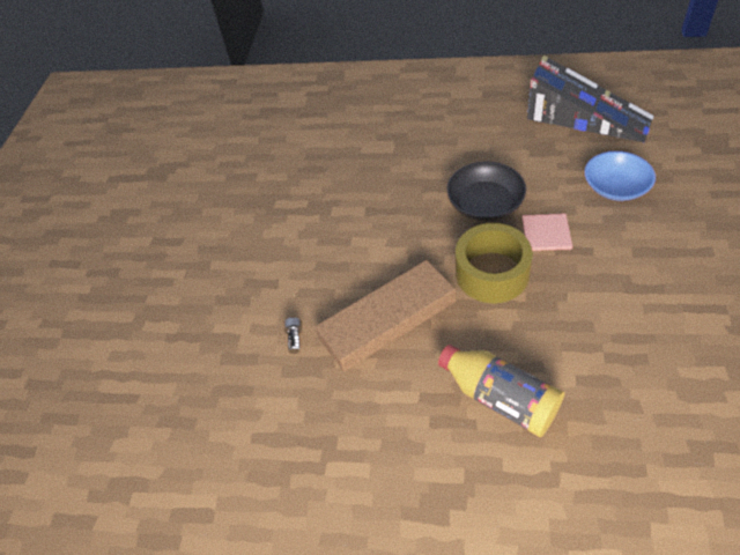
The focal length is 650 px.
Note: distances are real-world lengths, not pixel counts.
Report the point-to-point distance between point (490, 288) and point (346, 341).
About 20.1 centimetres.
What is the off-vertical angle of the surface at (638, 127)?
About 68 deg.
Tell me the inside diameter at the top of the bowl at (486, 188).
About 11.2 centimetres.
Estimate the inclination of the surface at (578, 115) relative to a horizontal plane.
About 89 deg.
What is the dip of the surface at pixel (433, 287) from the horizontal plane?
About 0 deg.
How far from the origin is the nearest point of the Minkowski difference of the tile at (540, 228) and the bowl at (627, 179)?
About 5.5 centimetres.
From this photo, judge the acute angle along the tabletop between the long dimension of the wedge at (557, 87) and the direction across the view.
About 25 deg.
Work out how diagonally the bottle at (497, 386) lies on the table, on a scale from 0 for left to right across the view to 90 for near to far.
About 37 deg.
